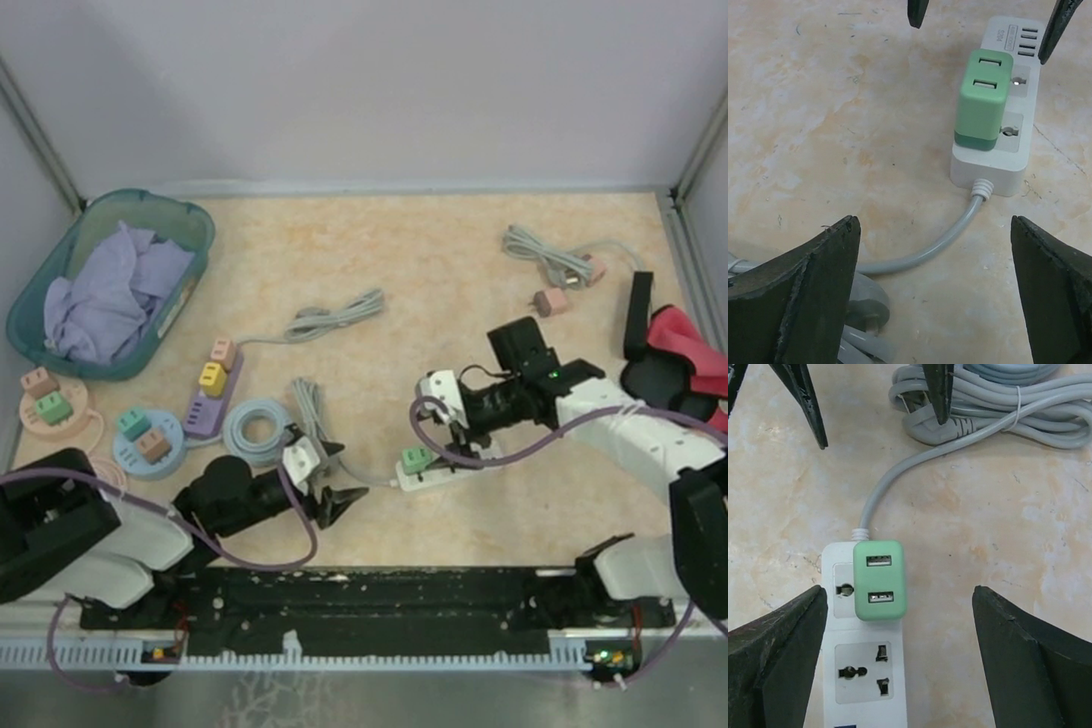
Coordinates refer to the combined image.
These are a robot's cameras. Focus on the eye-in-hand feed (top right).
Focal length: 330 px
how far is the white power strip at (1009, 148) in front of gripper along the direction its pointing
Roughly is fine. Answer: 7 cm from the fingertips.
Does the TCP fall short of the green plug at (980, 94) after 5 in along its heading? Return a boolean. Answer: False
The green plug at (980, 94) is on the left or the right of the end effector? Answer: Right for the green plug at (980, 94).
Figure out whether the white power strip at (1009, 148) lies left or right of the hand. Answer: Right, judging by the image.
